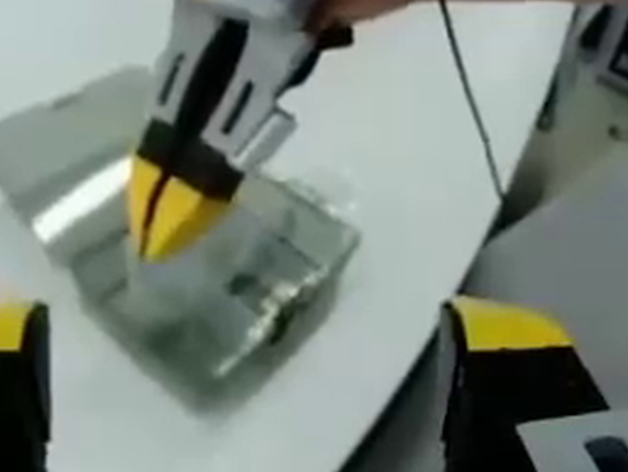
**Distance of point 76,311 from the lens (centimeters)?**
32.3 centimeters

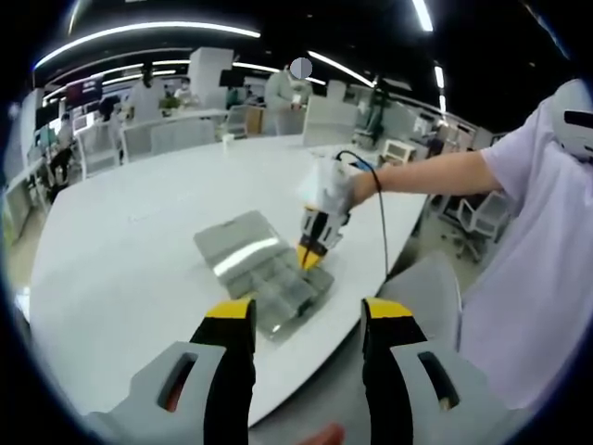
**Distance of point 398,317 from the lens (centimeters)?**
7.8 centimeters

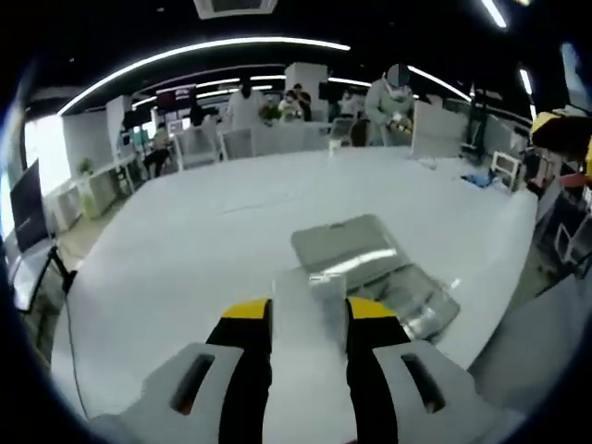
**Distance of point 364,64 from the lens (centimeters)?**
395.6 centimeters

